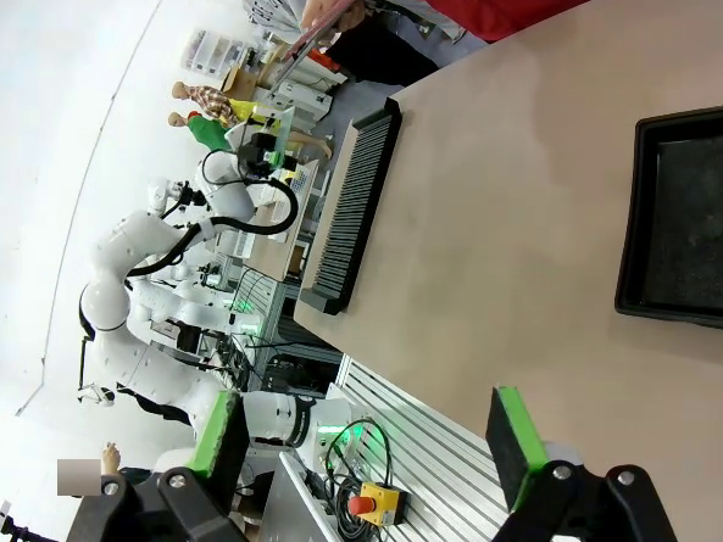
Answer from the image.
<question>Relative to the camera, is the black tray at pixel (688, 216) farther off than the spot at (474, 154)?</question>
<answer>No</answer>
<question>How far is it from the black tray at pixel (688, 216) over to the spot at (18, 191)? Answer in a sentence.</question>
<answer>A straight line from the black tray at pixel (688, 216) to the spot at (18, 191) would be 566 cm long.</answer>
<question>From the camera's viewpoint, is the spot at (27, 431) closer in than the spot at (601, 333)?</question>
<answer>No</answer>
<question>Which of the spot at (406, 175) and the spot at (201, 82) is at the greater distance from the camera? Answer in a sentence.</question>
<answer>Given the spot at (406, 175) and the spot at (201, 82), the farther one from the lens is the spot at (201, 82).</answer>
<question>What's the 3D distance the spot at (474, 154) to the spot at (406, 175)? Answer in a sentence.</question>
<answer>Going straight from the spot at (474, 154) to the spot at (406, 175) covers 20 cm.</answer>
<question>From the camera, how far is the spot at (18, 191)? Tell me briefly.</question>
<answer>The depth of the spot at (18, 191) is 393 cm.</answer>
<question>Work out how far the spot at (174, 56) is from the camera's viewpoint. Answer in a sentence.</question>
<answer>Seen from the camera, the spot at (174, 56) lies at a depth of 462 cm.</answer>
